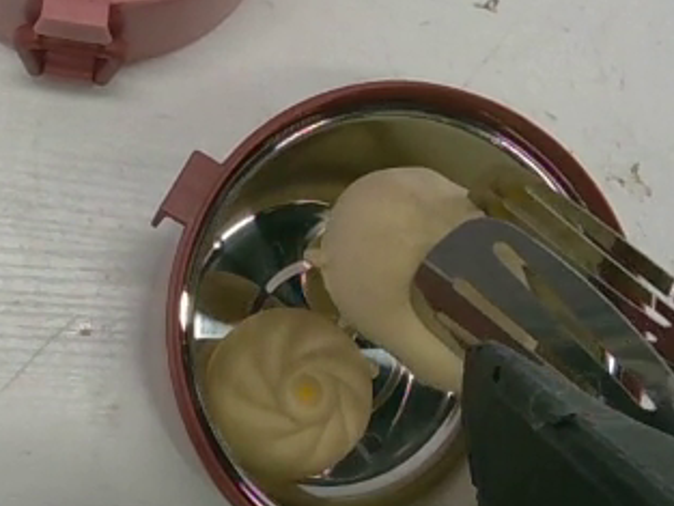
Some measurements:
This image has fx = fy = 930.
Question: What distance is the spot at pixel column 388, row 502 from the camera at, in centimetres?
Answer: It's about 33.2 cm away.

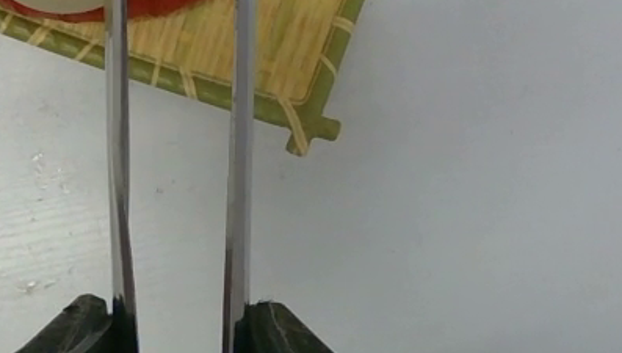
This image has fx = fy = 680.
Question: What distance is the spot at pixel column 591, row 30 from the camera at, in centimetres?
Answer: It's about 33.8 cm away.

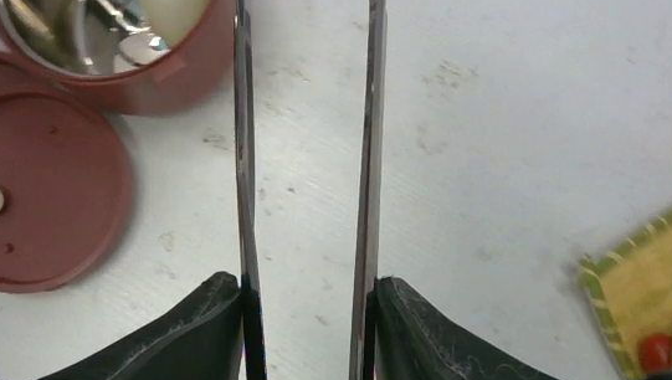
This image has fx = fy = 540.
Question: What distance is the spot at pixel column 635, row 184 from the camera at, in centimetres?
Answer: It's about 37.7 cm away.

